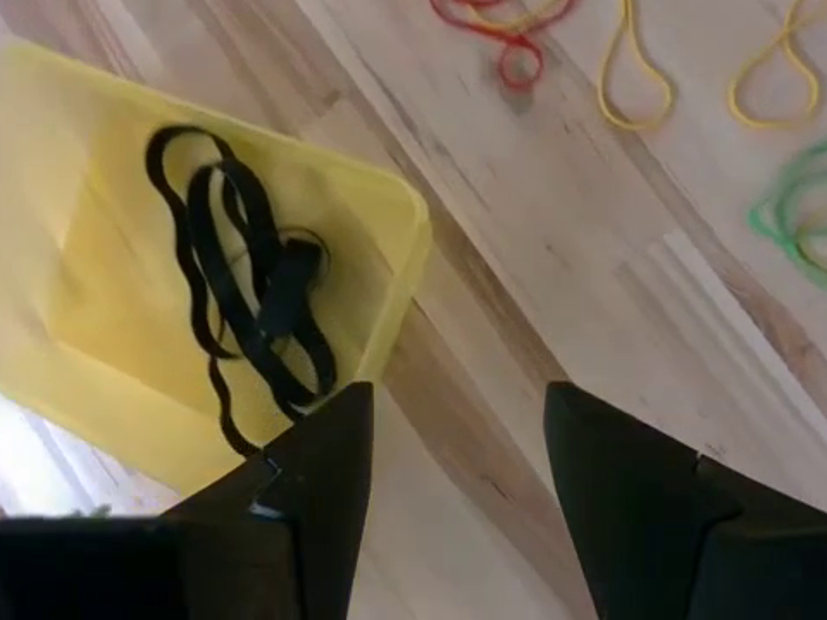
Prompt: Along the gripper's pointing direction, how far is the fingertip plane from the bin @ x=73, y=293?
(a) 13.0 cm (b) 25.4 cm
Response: (b)

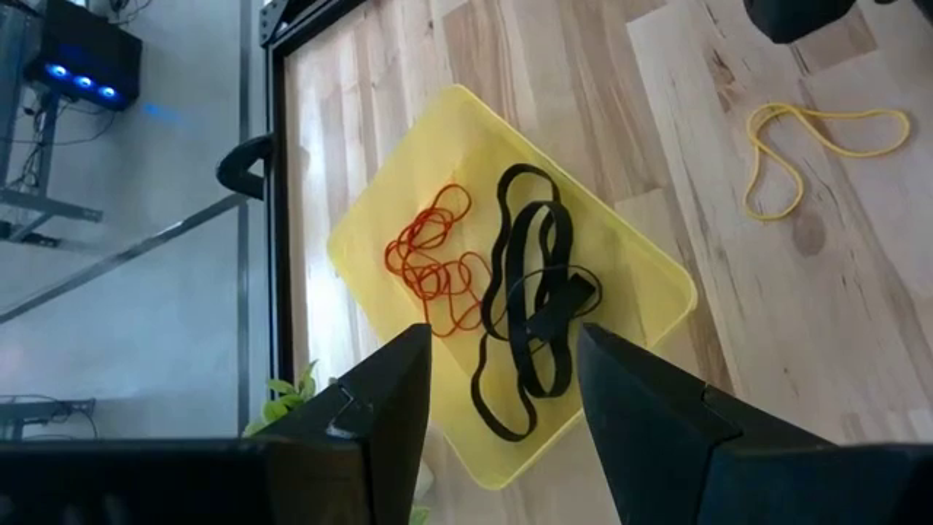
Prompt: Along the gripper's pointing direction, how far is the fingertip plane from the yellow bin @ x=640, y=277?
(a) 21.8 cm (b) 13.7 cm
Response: (a)

